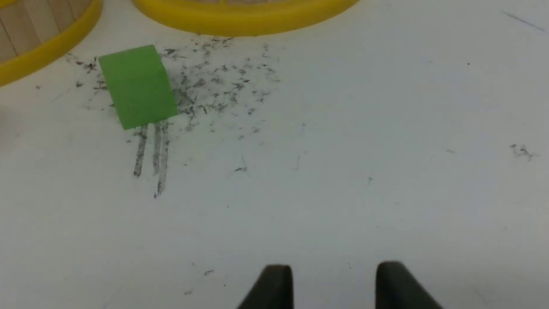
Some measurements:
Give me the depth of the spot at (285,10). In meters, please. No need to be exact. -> 0.42
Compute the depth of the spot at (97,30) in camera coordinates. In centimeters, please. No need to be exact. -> 45
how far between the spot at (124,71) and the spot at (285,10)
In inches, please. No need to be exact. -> 6
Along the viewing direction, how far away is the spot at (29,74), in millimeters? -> 409
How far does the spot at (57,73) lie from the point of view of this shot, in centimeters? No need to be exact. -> 41
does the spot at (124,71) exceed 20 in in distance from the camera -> No.
